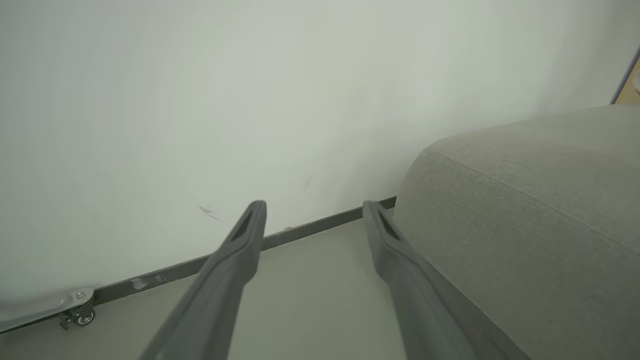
How far from the camera would you say the dark skirting at (300, 232) is in metres?
Answer:
0.758 meters.
What's the depth to the small caster wheel at (80, 315) in metres?
Answer:
0.516 meters.
The seat at (525, 225) is less than 0.16 meters from camera, true?
Answer:
No.
